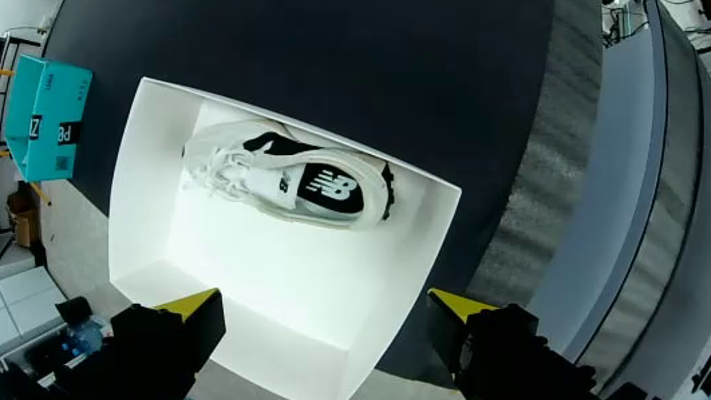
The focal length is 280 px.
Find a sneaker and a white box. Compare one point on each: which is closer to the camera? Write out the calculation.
Sneaker: pixel (249, 161), depth ~ 31.6 cm
White box: pixel (318, 297), depth ~ 40.1 cm
Depths: 31.6 < 40.1
Closer to the camera: sneaker
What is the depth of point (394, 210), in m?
0.37
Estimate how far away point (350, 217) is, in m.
0.31
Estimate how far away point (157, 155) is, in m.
0.36
